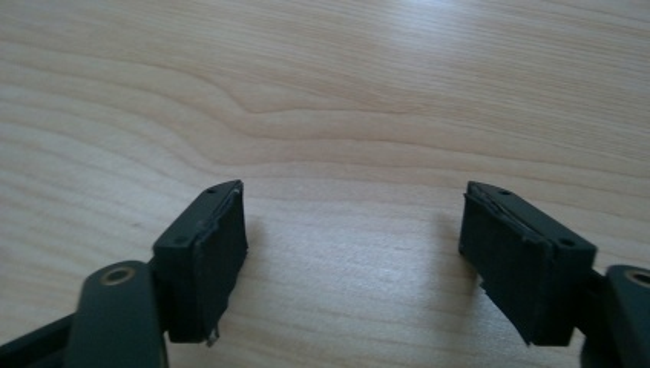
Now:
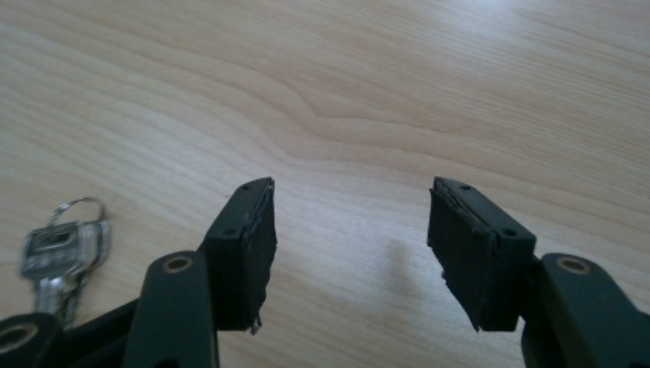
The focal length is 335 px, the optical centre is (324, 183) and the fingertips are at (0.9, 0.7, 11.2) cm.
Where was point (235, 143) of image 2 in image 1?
[145, 157]
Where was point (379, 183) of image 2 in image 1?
[330, 183]
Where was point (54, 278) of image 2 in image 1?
out of view
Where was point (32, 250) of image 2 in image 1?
out of view
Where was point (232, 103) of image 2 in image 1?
[140, 109]
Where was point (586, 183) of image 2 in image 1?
[571, 151]
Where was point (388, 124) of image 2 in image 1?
[334, 113]
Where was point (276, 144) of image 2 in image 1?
[198, 152]
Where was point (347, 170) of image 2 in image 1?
[289, 173]
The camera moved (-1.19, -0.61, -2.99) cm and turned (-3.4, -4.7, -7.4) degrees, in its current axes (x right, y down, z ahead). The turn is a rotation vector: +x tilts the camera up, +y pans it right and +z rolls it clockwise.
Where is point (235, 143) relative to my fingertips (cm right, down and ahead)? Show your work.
In image 1: (145, 157)
Lens distortion: small
Without the rotation = (145, 157) rotated by (3.4, 4.7, 7.4) degrees = (183, 118)
Disparity in x = 183 - 235 = -52 px
Pixels from centre = 183 - 324 = -141 px
Depth = (focal length * move right - pixels from centre * move ahead) / disparity = (335 * (-1.19) - (-141) * (-2.99)) / (-52) = (-398.65 - 421.59) / (-52) = -820.24 / (-52) = 15.8 cm
Right of the camera = (x - centre x) * depth / focal length = (235 - 324) * 15.8 / 335 = -4.2 cm
Down from the camera = (y - centre y) * depth / focal length = (143 - 183) * 15.8 / 335 = -1.9 cm
Offset = (right, down, depth) - fingertips = (-4.2, -1.9, 15.8) - (0.9, 0.7, 11.2) = (-5.1, -2.6, 4.6) cm
Between the fingers? no
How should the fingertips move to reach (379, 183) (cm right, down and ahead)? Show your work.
In image 1: (330, 183)
Lens distortion: small
Without the rotation = (330, 183) rotated by (3.4, 4.7, 7.4) degrees = (359, 166)
Disparity in x = 359 - 379 = -20 px
Pixels from centre = 359 - 324 = 35 px
Depth = (focal length * move right - pixels from centre * move ahead) / disparity = (335 * (-1.19) - 35 * (-2.99)) / (-20) = (-398.65 - (-104.65)) / (-20) = -294 / (-20) = 14.7 cm
Right of the camera = (x - centre x) * depth / focal length = (379 - 324) * 14.7 / 335 = 2.4 cm
Down from the camera = (y - centre y) * depth / focal length = (183 - 183) * 14.7 / 335 = 0.0 cm
Offset = (right, down, depth) - fingertips = (2.4, 0.0, 14.7) - (0.9, 0.7, 11.2) = (1.5, -0.7, 3.5) cm
Between the fingers? no
